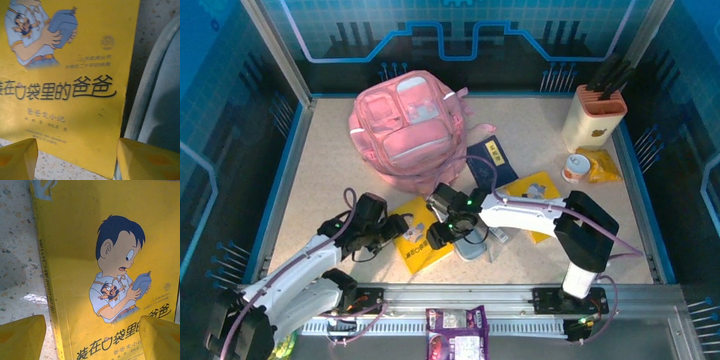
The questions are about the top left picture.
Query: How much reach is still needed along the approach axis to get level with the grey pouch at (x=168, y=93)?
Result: 13mm
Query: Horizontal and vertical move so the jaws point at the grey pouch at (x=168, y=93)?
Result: 57mm to the right and 31mm up
